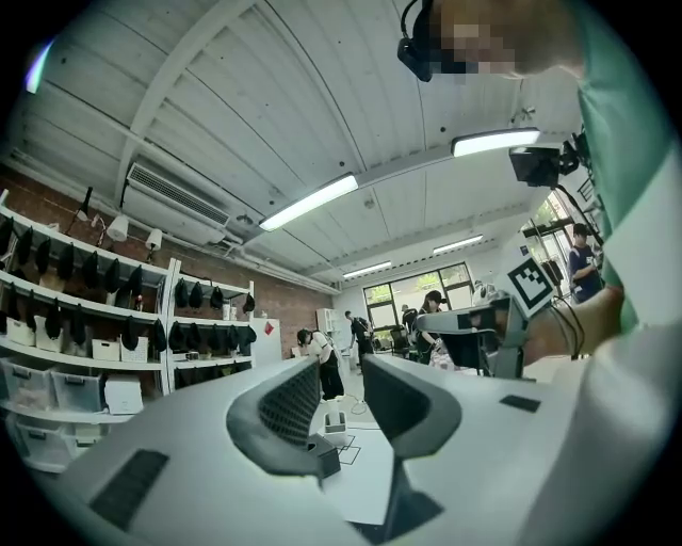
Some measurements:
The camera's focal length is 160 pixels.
Prompt: Which is closer to where the photo was taken from, the ceiling @ x=309, y=241 or the surface at x=461, y=262? If it isn't there, say n/a.
Response: the ceiling @ x=309, y=241

